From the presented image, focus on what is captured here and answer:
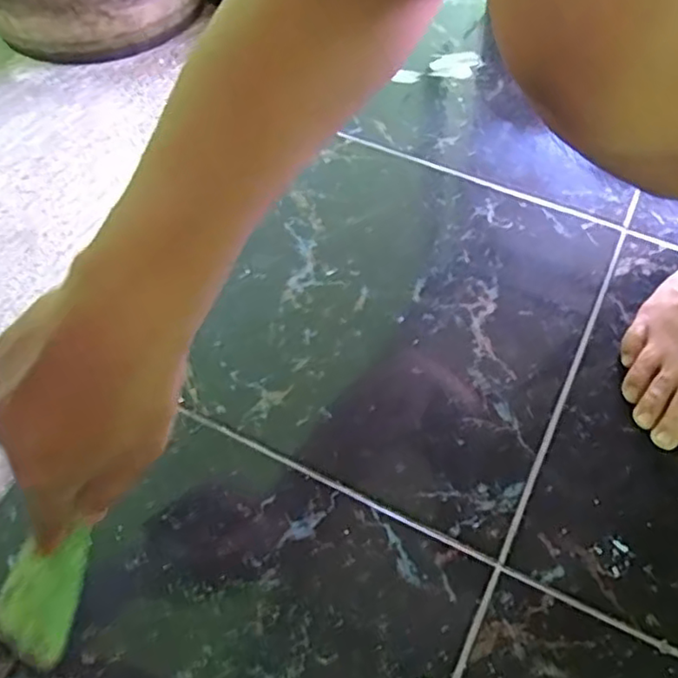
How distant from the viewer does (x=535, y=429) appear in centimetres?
43.2

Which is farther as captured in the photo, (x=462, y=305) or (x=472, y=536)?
(x=462, y=305)

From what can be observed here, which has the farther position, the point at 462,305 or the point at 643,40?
the point at 462,305

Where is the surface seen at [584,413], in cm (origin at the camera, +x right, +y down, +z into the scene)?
(17.3, 5.1, 43.4)

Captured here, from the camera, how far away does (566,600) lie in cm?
37.7

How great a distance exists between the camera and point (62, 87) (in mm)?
691

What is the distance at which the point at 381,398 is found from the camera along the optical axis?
0.457m

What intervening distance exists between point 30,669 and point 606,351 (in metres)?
0.404

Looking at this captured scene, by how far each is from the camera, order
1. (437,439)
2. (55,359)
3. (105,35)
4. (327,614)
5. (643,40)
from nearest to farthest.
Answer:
(643,40), (55,359), (327,614), (437,439), (105,35)

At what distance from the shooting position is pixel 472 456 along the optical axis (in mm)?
428

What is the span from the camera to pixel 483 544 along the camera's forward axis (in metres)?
0.400

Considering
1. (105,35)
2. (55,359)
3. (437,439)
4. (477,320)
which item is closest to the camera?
(55,359)

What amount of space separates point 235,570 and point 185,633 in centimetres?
4.0

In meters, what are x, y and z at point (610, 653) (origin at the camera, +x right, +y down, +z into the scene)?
(0.154, 0.174, 0.360)

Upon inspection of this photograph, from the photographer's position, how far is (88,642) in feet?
1.295

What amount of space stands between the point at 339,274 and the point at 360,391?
108 millimetres

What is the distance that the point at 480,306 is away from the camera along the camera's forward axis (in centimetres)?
49.0

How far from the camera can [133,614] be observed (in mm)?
401

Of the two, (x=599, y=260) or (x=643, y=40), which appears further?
(x=599, y=260)

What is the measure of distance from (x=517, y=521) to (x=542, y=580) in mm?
36

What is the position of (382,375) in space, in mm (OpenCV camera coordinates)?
(35, 25, 467)

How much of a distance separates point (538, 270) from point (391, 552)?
24.6 cm

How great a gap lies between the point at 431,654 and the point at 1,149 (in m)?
0.580
